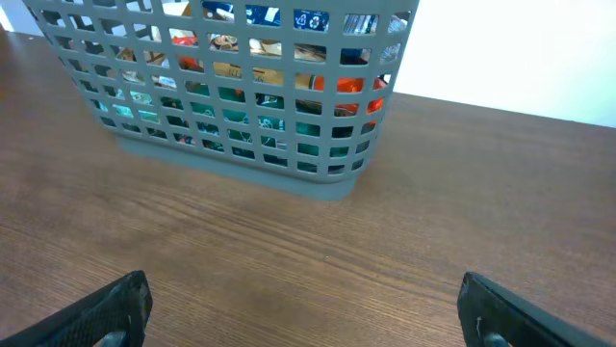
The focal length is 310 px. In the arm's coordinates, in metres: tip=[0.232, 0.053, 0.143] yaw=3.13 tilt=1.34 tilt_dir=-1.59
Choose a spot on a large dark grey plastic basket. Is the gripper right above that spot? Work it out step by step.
Large dark grey plastic basket: at (321, 184)
Going straight down, the gripper lands: below the image
Gap right in the image ≈ 0.022 m
Gap up in the image ≈ 0.207 m
Image right, in the arm's axes = (cos(yaw), sin(yaw)) = (cos(3.13), sin(3.13)) = (-1.000, 0.012)
Image up, in the arm's axes = (-sin(yaw), cos(yaw)) = (-0.012, -1.000)
Move = gap right × image right + gap up × image up = 0.022 × (-1.000, 0.012) + 0.207 × (-0.012, -1.000) = (-0.024, -0.207) m
Goal = tip + move = (0.232, 0.053) + (-0.024, -0.207) = (0.208, -0.154) m
Distance to move = √((-0.024)² + (-0.207)²) = 0.208 m
Lined up (within 0.02 m)? 0.208 ≥ 0.02, so no
